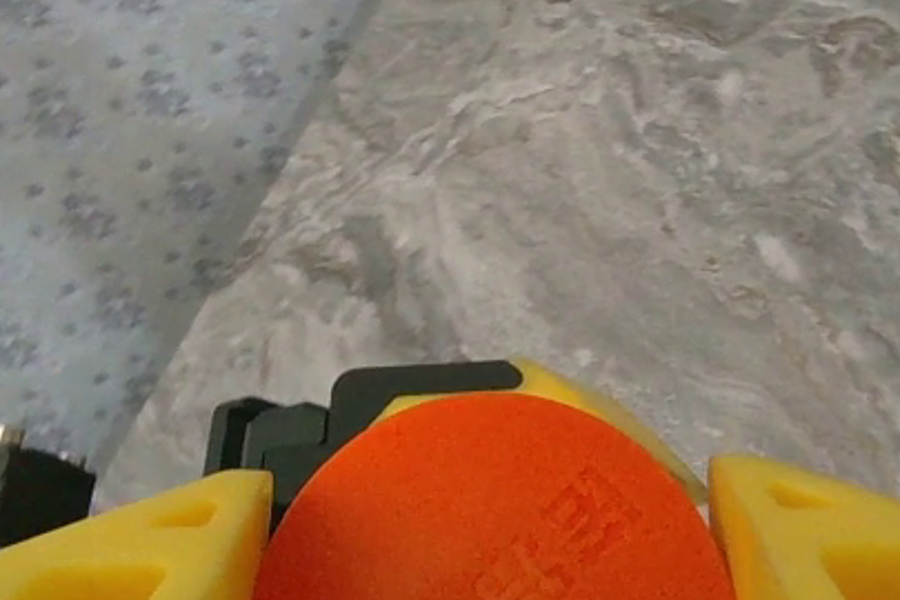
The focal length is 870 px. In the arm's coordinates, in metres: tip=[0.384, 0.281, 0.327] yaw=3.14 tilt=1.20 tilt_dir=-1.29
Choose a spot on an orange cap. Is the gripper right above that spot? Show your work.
Orange cap: at (496, 578)
Spot straight below the gripper: (486, 507)
Offset right in the picture ≈ 0.006 m
Offset up in the picture ≈ -0.009 m
Picture right, in the arm's axes = (cos(yaw), sin(yaw)) = (cos(3.14), sin(3.14)) = (-1.000, 0.002)
Picture up, in the arm's axes = (-sin(yaw), cos(yaw)) = (-0.002, -1.000)
Move = offset right * picture right + offset up * picture up = 0.006 * (-1.000, 0.002) + (-0.009) * (-0.002, -1.000) = (-0.006, 0.009) m
Goal = tip + move = (0.384, 0.281) + (-0.006, 0.009) = (0.378, 0.290) m
Distance to move = sqrt((-0.006)^2 + 0.009^2) = 0.011 m
Lined up (within 0.02 m)? 0.011 < 0.02, so yes
